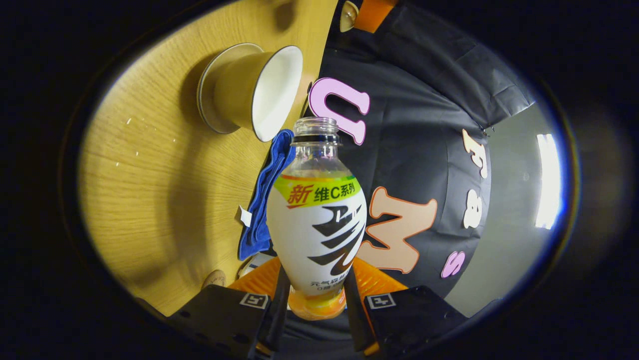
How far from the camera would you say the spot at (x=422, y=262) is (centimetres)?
55.5 cm.
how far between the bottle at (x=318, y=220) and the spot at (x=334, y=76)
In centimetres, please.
86.1 cm.
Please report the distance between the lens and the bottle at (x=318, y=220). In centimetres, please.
7.7 cm.
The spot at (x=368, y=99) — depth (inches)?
27.5 in.
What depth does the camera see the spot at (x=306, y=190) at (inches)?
3.1 in.
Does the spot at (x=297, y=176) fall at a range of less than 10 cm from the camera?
Yep.
